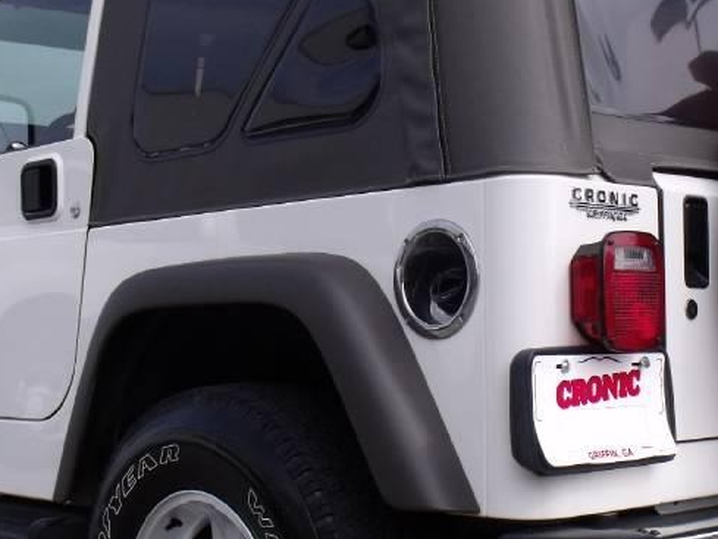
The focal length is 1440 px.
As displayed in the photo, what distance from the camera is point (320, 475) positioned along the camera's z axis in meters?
2.74

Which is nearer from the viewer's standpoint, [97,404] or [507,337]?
[507,337]

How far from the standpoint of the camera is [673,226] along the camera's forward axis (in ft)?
9.20

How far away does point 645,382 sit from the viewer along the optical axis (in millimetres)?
2690

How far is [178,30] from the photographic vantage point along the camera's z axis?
3.42 metres

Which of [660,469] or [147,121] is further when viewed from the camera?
[147,121]

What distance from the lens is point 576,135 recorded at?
2681 mm

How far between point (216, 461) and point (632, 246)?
0.93 m

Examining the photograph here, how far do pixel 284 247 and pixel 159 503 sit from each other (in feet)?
1.99

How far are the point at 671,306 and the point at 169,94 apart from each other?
4.32 feet

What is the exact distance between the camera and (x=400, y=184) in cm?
275

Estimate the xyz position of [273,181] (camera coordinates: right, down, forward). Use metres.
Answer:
(-0.18, -0.19, 3.03)

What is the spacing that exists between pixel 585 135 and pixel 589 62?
0.20 m

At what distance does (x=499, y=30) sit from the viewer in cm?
270

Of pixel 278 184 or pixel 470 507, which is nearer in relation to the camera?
pixel 470 507

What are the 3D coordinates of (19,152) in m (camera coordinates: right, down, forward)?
(-0.91, -0.31, 3.87)

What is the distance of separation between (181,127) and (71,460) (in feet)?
2.76

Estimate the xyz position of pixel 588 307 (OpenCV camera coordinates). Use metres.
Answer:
(0.41, 0.07, 2.59)

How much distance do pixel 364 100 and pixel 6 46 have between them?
5.63ft

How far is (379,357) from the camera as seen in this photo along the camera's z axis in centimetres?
266

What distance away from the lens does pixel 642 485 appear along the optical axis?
2672 millimetres
